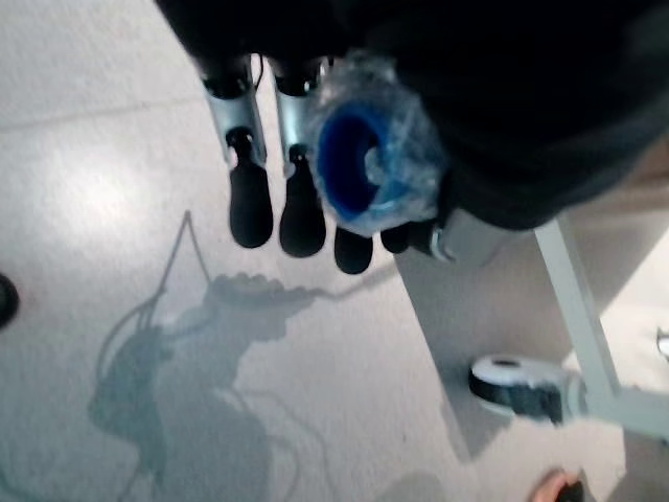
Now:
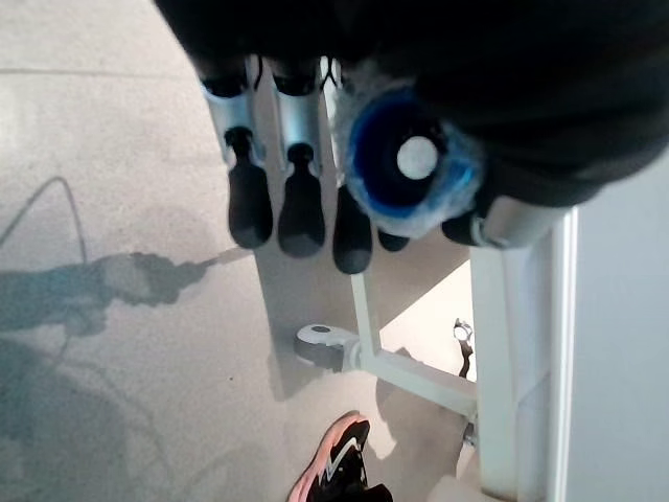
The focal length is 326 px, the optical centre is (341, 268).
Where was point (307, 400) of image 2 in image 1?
[499, 459]
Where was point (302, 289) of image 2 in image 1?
[465, 309]
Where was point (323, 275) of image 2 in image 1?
[485, 288]
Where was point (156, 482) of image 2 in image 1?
out of view
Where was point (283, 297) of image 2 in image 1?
[445, 323]
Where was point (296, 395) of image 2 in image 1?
[484, 454]
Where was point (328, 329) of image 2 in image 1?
[518, 363]
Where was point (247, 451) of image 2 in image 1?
out of view
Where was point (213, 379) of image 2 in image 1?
[382, 439]
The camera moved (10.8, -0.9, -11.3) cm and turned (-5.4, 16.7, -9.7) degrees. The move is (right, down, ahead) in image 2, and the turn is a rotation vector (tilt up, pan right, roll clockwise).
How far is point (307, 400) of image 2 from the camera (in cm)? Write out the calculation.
Same point in image 1: (499, 459)
Lens distortion: small
Corrected for the turn = (499, 459) rotated by (5.4, -16.7, 9.7) degrees = (362, 421)
Parallax in x = 362 − 307 = 55 px
Pixels from centre = 362 − 341 = 21 px
Depth = (focal length × move right − pixels from centre × move ahead) / parallax = (326 × 10.8 − 21 × (-11.3)) / 55 = (3520.8 − (-237.3)) / 55 = 3758.1 / 55 = 68.3 cm
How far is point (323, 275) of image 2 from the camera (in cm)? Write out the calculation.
Same point in image 1: (485, 288)
Lens distortion: small
Corrected for the turn = (485, 288) rotated by (5.4, -16.7, 9.7) degrees = (379, 271)
Parallax in x = 379 − 323 = 56 px
Pixels from centre = 379 − 341 = 38 px
Depth = (focal length × move right − pixels from centre × move ahead) / parallax = (326 × 10.8 − 38 × (-11.3)) / 56 = (3520.8 − (-429.4)) / 56 = 3950.2 / 56 = 70.5 cm
